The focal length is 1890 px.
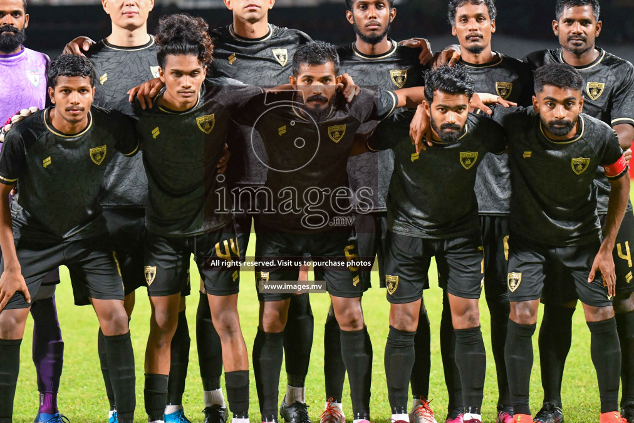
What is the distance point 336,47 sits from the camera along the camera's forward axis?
8.63 metres

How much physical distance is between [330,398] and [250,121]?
1.50 metres

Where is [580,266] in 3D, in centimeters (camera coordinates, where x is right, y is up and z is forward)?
(119, -25, 854)

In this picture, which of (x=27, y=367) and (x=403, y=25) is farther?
(x=403, y=25)

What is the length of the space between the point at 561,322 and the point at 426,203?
1.11m

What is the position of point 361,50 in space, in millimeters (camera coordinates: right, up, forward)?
(220, 790, 9261)

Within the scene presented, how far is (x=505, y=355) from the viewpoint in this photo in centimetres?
858

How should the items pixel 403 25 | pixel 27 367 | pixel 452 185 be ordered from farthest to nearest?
pixel 403 25 > pixel 27 367 > pixel 452 185

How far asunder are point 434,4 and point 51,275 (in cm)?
4967

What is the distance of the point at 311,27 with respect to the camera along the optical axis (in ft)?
190

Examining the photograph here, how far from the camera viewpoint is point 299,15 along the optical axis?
5821 centimetres

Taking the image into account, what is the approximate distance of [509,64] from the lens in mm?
9147

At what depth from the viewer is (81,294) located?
867 cm

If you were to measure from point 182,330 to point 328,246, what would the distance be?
1.18m

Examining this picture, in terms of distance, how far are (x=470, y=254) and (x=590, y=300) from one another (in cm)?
60

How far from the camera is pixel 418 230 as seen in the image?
841 centimetres

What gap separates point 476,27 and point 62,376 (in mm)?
4175

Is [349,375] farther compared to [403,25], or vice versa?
[403,25]

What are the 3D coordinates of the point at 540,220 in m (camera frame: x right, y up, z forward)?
(1.00, -0.04, 8.47)

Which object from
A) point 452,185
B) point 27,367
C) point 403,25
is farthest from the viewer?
point 403,25

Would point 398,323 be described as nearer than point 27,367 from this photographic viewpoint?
Yes

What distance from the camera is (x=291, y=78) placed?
8.32m

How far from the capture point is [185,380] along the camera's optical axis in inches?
435
